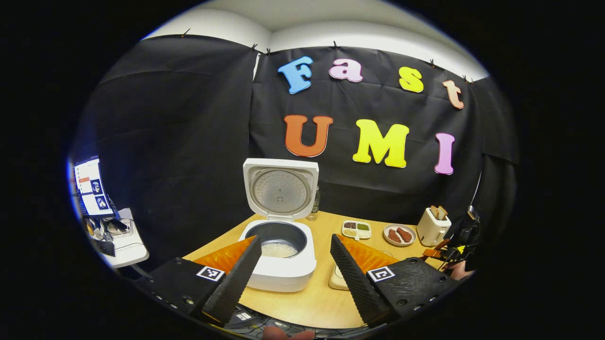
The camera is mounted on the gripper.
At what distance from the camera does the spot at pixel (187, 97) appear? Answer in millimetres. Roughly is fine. 552 mm.
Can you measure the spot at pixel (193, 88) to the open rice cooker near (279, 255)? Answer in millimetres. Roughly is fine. 1007 mm.
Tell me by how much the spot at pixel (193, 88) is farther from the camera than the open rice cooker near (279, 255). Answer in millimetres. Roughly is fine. 131 mm.
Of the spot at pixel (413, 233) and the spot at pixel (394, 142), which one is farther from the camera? The spot at pixel (394, 142).
